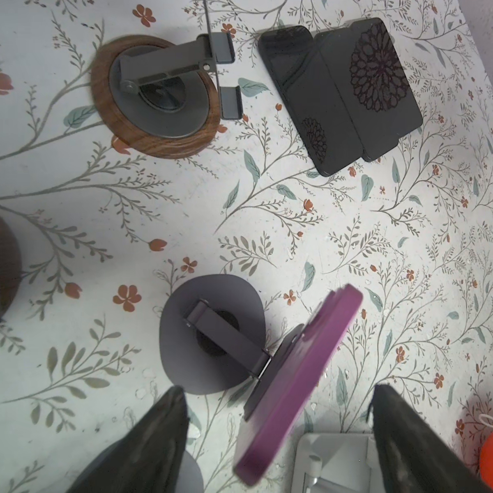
Operator: How far away is the phone stand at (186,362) from the hand's fingertips? Give it in centimetres. Tell me briefly.
Robot: Around 13.1 centimetres, I'd say.
